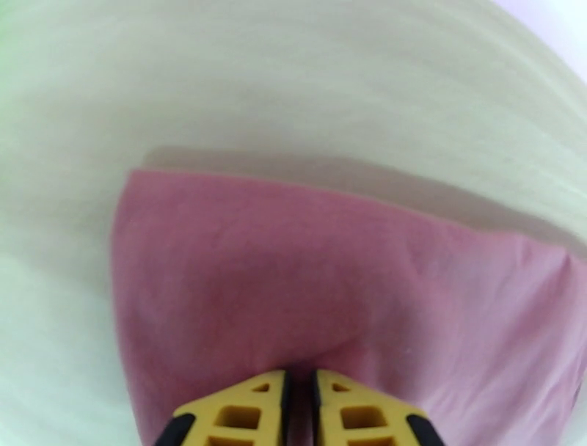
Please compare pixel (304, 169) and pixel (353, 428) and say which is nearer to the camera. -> Pixel (353, 428)
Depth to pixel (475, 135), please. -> 11.1 cm
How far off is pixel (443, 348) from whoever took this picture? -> 9.6 cm
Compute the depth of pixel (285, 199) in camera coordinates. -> 8.9 cm
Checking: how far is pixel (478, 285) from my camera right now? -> 10.0 cm
